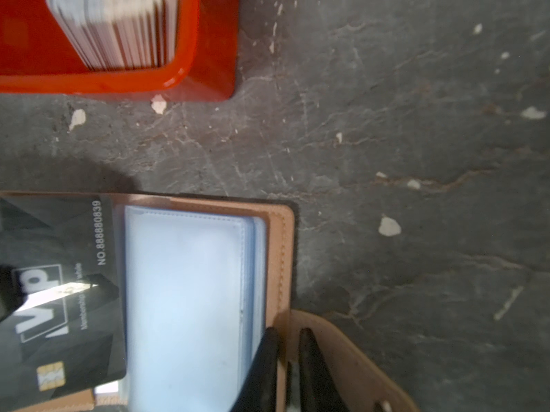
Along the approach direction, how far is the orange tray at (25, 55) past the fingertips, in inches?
1.8 in
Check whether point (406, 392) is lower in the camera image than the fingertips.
yes
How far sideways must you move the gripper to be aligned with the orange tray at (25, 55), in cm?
left by 10.1 cm
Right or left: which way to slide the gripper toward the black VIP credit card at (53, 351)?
left
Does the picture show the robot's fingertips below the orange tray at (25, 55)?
yes
